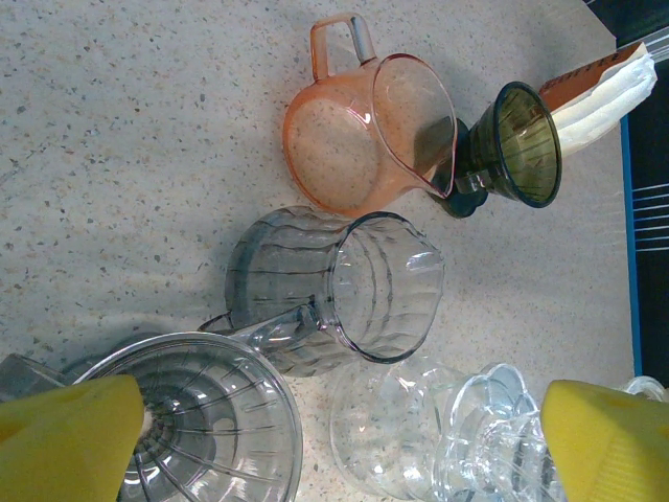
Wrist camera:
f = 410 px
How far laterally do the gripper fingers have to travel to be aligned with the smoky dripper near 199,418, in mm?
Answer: Roughly 70 mm to the left for the smoky dripper near 199,418.
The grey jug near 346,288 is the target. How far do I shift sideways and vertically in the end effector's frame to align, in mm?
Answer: Aligning the claw with the grey jug near 346,288 in the gripper's own frame takes 4 mm to the right and 90 mm down.
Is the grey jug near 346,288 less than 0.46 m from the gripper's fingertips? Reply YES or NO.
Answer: YES
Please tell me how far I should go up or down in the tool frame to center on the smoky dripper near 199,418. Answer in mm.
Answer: The gripper's vertical error to the smoky dripper near 199,418, expressed in its own frame, is 94 mm down.
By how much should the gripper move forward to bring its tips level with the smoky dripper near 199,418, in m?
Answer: It's 0.073 m.
